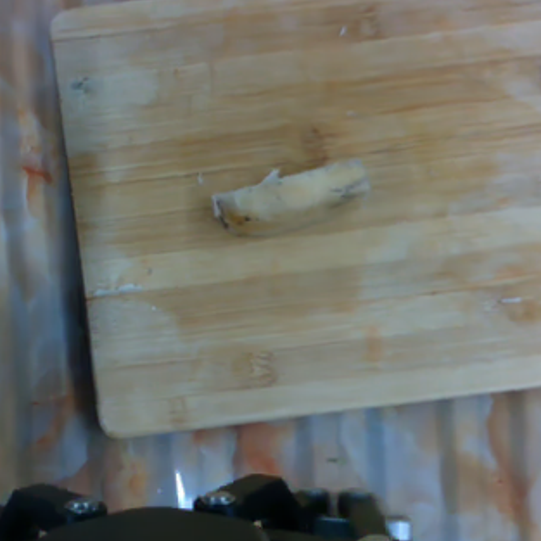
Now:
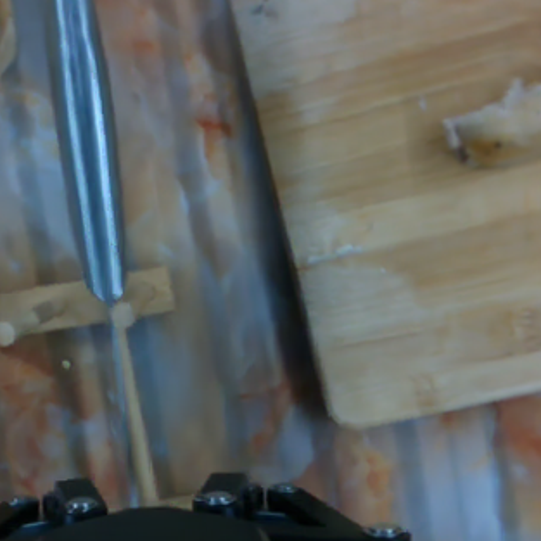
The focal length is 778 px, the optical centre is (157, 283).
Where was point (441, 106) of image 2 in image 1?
[215, 183]
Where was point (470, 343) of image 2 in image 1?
[219, 376]
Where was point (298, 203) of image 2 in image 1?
[93, 245]
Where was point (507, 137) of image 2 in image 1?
[254, 213]
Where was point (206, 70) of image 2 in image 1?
[34, 126]
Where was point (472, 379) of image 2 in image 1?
[218, 406]
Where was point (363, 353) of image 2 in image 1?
[133, 375]
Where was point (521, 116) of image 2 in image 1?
[264, 198]
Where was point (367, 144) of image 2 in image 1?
[153, 204]
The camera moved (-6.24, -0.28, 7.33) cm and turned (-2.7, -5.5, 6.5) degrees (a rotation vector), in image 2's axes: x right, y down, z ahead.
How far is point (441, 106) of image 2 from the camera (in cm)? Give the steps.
In image 1: (215, 183)
Lens distortion: small
Corrected for the turn = (215, 183) rotated by (2.7, 5.5, -6.5) degrees = (277, 134)
Disparity in x = 277 − 441 = -164 px
Pixels from centre = 277 − 157 = 120 px
Depth = (focal length × move right − pixels from centre × move ahead) ÷ disparity = (778 × (-6.24) − 120 × 7.33) ÷ (-164) = (-4854.72 − 879.6) ÷ (-164) = -5734.32 ÷ (-164) = 35.0 cm
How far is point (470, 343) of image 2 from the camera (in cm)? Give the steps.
In image 1: (219, 376)
Lens distortion: small
Corrected for the turn = (219, 376) rotated by (2.7, 5.5, -6.5) degrees = (303, 328)
Disparity in x = 303 − 470 = -167 px
Pixels from centre = 303 − 157 = 146 px
Depth = (focal length × move right − pixels from centre × move ahead) ÷ disparity = (778 × (-6.24) − 146 × 7.33) ÷ (-167) = (-4854.72 − 1070.18) ÷ (-167) = -5924.9 ÷ (-167) = 35.5 cm
